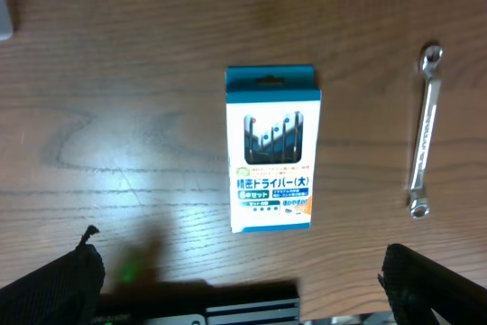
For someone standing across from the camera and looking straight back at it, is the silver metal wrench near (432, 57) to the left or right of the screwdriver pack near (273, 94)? Left
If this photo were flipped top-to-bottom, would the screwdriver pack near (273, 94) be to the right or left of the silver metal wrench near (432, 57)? Left
